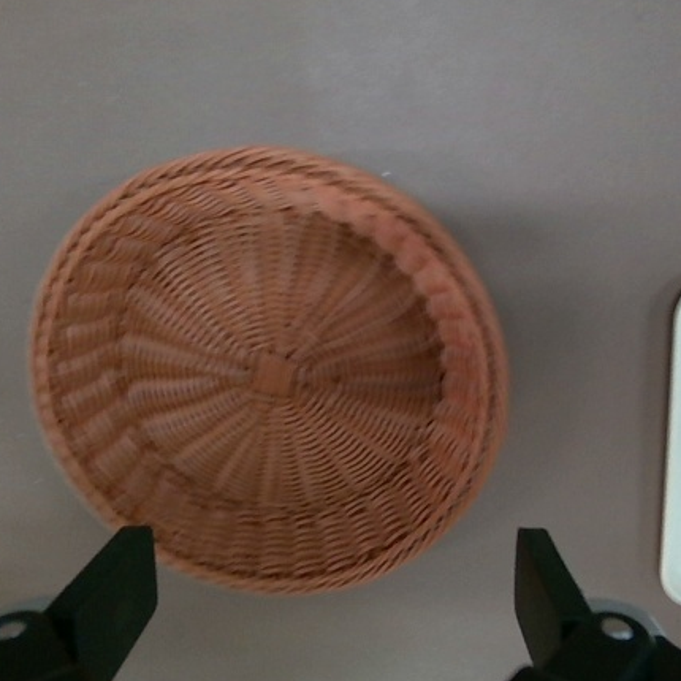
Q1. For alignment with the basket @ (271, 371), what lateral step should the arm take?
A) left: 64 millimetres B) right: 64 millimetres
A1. A

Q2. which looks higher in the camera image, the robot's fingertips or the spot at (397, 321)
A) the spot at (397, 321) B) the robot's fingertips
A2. A

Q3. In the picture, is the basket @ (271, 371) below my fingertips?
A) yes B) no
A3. B

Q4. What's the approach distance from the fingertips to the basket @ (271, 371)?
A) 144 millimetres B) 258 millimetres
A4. B

